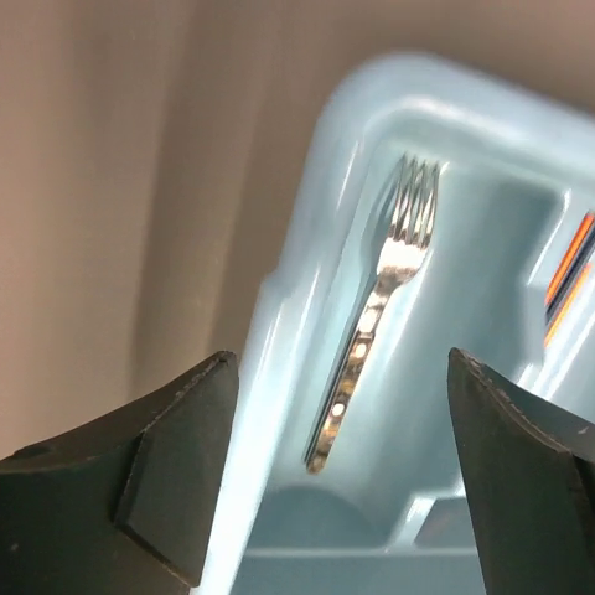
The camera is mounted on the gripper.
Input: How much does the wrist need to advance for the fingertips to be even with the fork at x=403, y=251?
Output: 4.0 in
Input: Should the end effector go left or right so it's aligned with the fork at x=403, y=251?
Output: right
